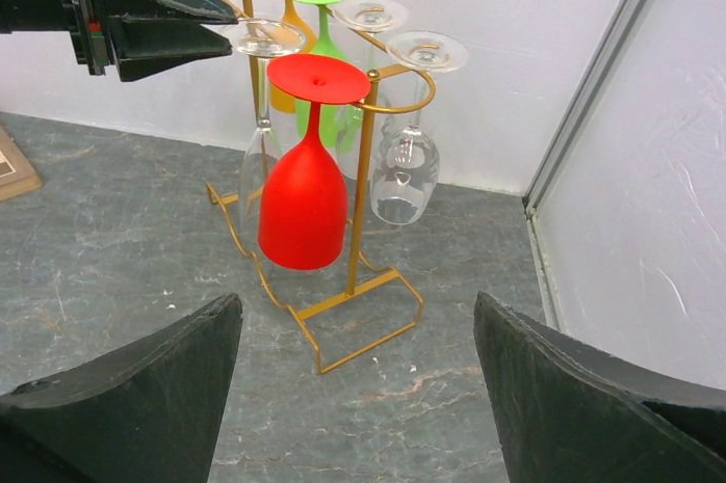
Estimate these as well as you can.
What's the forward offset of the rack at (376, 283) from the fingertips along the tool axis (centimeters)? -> Roughly 25.1 centimeters.
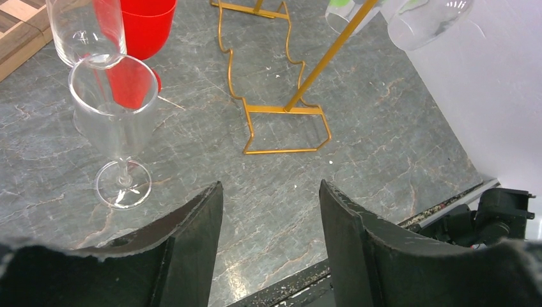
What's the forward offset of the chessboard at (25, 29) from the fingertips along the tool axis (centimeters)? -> Roughly 27.7 centimeters.
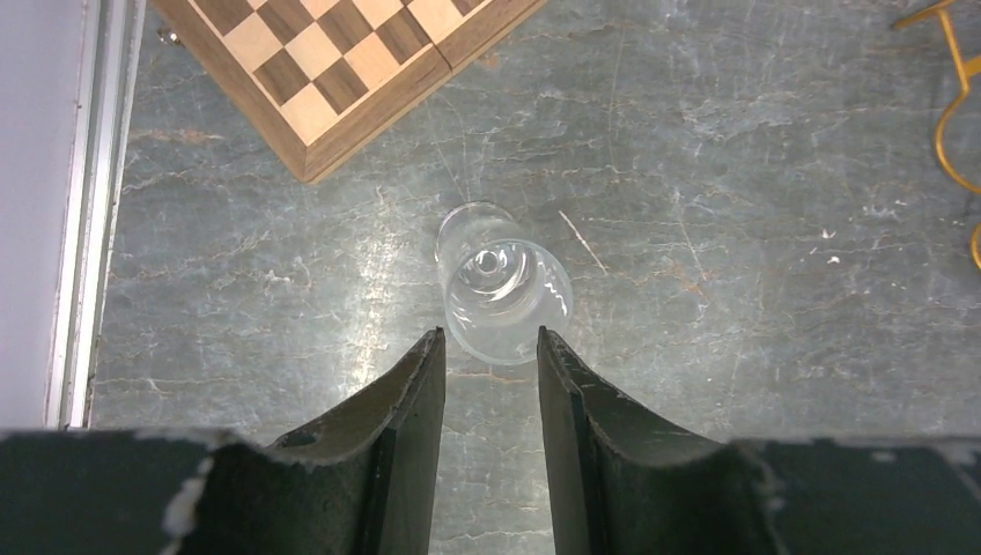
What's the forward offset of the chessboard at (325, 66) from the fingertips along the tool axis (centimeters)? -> Roughly 27.3 centimeters.
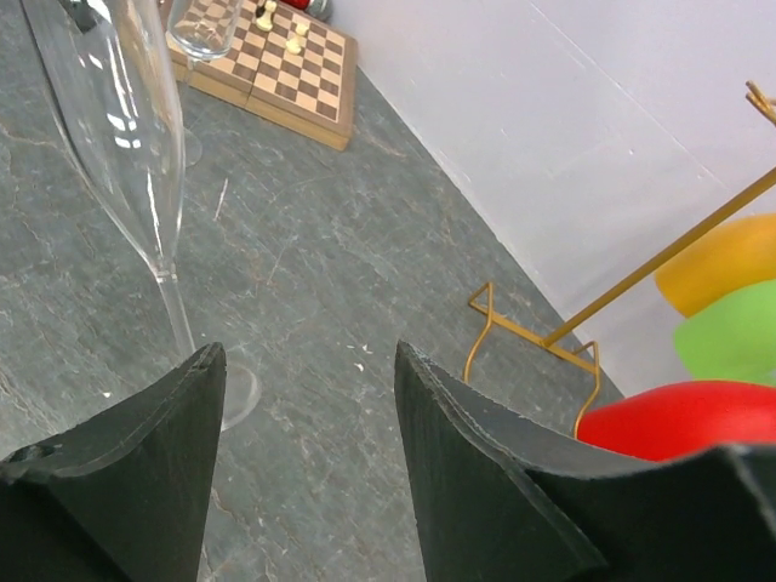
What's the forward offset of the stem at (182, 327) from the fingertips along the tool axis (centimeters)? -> Roughly 17.8 centimeters.
